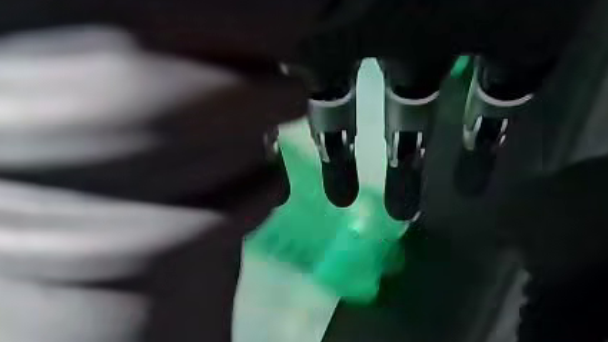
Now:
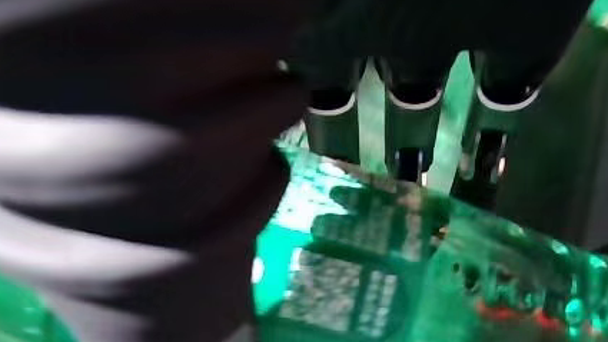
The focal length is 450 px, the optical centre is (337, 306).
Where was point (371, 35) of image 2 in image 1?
on the gripper
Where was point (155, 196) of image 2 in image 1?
on the gripper
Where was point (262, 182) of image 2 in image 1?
on the gripper
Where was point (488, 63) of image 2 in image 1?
on the gripper
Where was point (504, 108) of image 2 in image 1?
on the gripper
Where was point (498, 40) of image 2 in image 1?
on the gripper
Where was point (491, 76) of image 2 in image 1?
on the gripper
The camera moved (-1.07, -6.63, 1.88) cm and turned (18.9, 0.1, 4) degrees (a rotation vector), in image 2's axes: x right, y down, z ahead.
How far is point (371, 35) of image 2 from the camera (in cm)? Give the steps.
Same point in image 1: it moves with the camera, so can't triangulate
Estimated depth ≈ 7.5 cm
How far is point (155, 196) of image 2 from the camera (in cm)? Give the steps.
Same point in image 1: it moves with the camera, so can't triangulate
Estimated depth ≈ 5.0 cm
